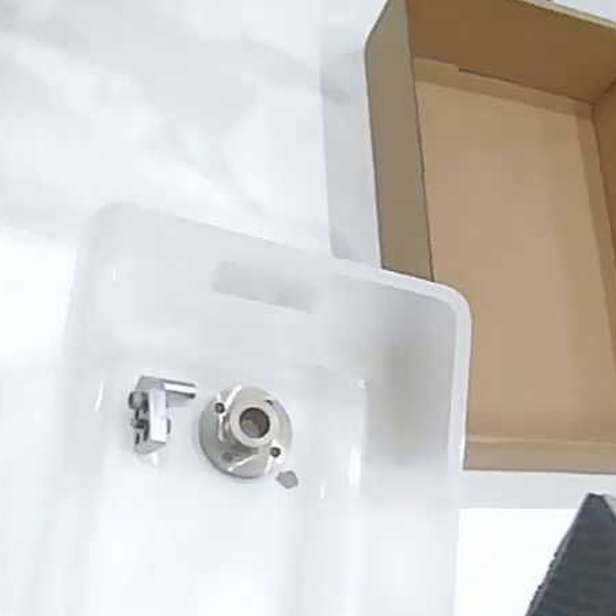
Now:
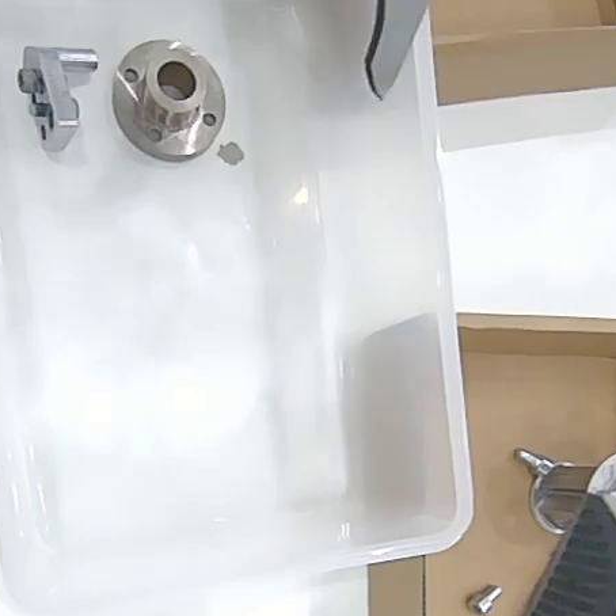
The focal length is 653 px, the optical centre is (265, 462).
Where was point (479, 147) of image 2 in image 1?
[504, 507]
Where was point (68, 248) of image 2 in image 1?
[134, 530]
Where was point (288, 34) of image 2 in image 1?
[357, 394]
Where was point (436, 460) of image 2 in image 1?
out of view
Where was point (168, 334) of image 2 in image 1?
out of view
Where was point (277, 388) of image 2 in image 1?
out of view
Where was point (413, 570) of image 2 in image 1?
out of view
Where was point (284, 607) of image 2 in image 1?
out of view
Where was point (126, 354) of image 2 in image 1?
out of view
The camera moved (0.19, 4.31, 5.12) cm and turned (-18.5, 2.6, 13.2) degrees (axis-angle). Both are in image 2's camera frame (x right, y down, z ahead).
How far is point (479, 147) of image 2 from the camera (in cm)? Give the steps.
In image 1: (504, 507)
Lens distortion: too large to triangulate
Estimated depth ~ 38.2 cm
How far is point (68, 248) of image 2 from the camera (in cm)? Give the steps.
In image 1: (134, 530)
Lens distortion: small
Corrected for the turn = (134, 530) rotated by (18.5, -2.6, -13.2) degrees = (96, 351)
Shift in y = 351 - 248 = 103 px
Pixels from centre = 351 - 462 = -111 px
Depth = (focal length * move down - pixels from centre * move ahead) / shift = (653 * 4.31 - (-111) * 5.12) / 103 = (2814.43 - (-568.32)) / 103 = 3382.75 / 103 = 32.8 cm
